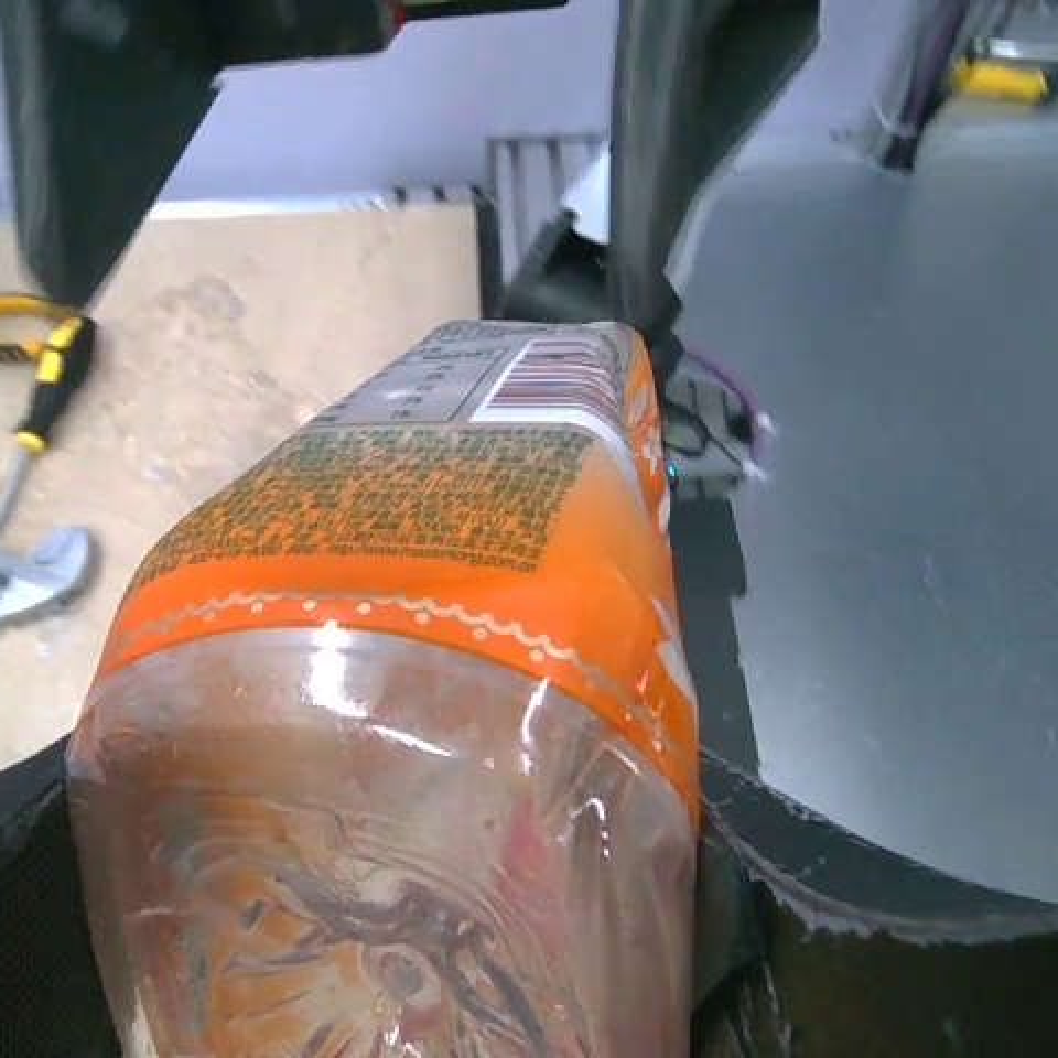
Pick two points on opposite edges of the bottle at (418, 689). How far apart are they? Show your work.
True span ≈ 6.2 cm
Edge pixels: (91, 689), (691, 689)
Apparent span = 691 - 91 = 600 px
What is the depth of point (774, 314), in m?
0.64
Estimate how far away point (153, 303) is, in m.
0.68
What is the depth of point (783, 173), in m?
0.71
